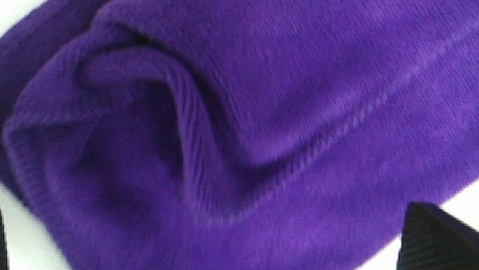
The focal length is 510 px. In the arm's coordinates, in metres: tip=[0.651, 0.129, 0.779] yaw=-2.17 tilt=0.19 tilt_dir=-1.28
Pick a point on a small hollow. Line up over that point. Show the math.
Small hollow: pixel (150, 103)
Going straight down, the gripper lands at: (183, 169)
Gap right in the picture ≈ -0.011 m
Gap up in the picture ≈ 0.019 m
Picture right, in the arm's axes = (cos(yaw), sin(yaw)) = (cos(-2.17), sin(-2.17)) = (-0.564, -0.826)
Picture up, in the arm's axes = (-sin(yaw), cos(yaw)) = (0.826, -0.564)
Move = gap right · picture right + gap up · picture up = -0.011 · (-0.564, -0.826) + 0.019 · (0.826, -0.564) = (0.022, -0.002) m
Target = tip + move = (0.651, 0.129) + (0.022, -0.002) = (0.673, 0.127) m
Distance to move = √(0.022² + (-0.002)²) = 0.022 m
Already lined up (within 0.02 m)? 0.022 ≥ 0.02, so no
